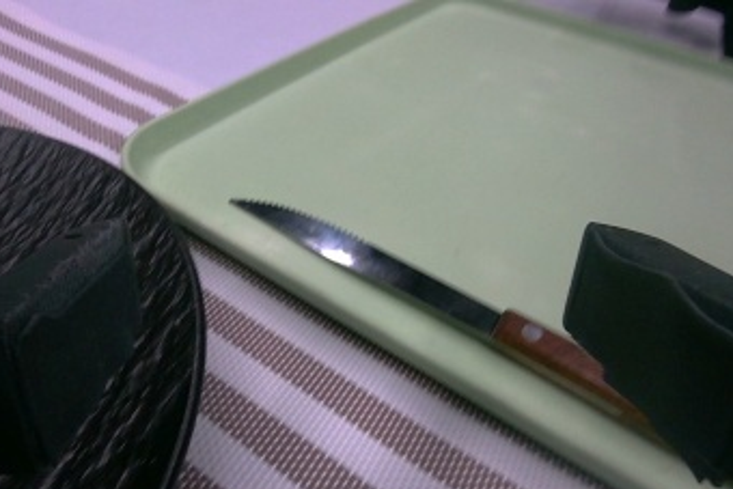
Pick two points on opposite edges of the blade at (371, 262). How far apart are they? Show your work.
True size ≈ 10.2 cm
Edges: (248, 201), (495, 324)
Size in the image = √((495 - 248)² + (324 - 201)²) = 276 px
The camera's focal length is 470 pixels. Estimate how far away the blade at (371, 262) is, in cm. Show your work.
Depth = focal length · true size / size in the image = 470 · 10.2 / 276 = 17.4 cm
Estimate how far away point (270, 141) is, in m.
0.220
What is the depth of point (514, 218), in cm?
20.0
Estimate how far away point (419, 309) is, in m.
0.159
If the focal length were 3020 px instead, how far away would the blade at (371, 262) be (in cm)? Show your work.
Depth = focal length · true size / size in the image = 3020 · 10.2 / 276 = 111.6 cm
